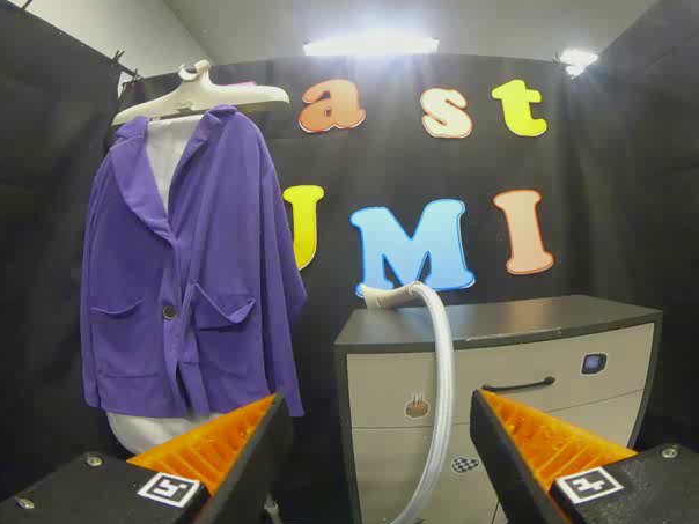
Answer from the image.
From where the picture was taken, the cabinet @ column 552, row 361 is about 494 mm away.
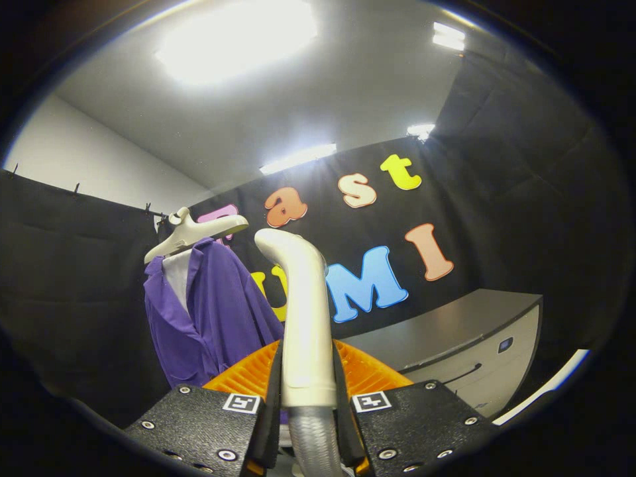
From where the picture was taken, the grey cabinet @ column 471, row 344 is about 308 mm away.
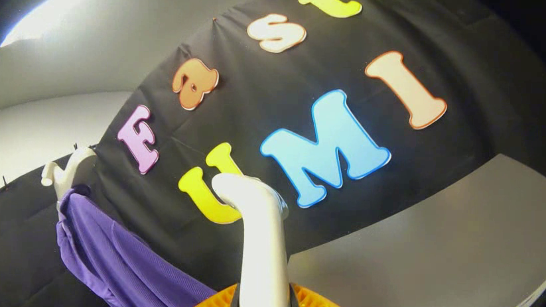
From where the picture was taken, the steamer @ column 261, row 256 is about 109 mm away.
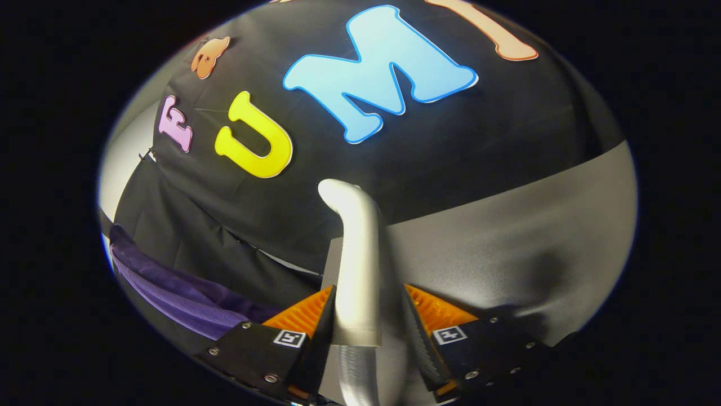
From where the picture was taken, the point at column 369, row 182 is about 524 mm away.
